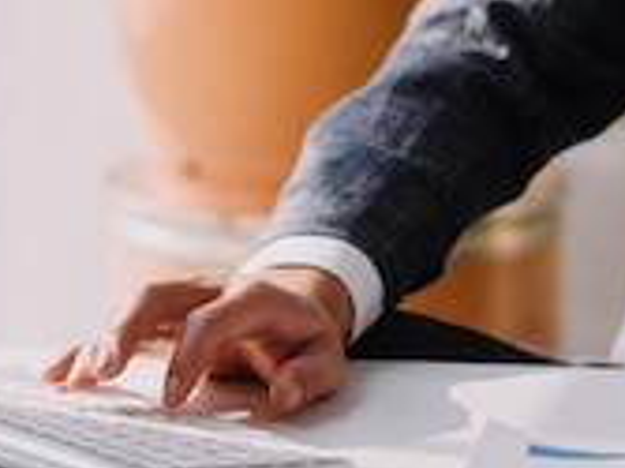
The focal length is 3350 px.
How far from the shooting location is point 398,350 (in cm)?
181

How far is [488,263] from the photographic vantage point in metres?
3.25

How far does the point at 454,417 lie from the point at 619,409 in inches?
3.1

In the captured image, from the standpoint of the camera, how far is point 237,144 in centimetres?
323

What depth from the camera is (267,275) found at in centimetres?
180

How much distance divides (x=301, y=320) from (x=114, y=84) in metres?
2.23

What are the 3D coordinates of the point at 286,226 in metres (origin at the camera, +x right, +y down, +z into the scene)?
(-0.01, 0.00, 1.91)

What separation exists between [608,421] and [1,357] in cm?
37

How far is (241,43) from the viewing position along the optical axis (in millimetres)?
3207

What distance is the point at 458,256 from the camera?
3.21 metres

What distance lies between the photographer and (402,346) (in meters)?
1.81

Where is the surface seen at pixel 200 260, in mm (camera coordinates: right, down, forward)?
(-107, 25, 3231)

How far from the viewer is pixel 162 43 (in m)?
3.26

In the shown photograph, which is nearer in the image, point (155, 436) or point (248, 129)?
point (155, 436)

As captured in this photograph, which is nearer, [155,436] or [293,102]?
[155,436]

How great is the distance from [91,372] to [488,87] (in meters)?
0.45

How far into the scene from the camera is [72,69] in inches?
154

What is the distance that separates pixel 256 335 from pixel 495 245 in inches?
61.4

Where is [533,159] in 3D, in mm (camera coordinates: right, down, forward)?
(138, -47, 2105)

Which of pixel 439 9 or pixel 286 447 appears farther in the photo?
pixel 439 9

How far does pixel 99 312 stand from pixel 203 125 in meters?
0.77

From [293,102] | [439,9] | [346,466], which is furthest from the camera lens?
[293,102]

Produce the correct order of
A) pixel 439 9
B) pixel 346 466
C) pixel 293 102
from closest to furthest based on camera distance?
1. pixel 346 466
2. pixel 439 9
3. pixel 293 102
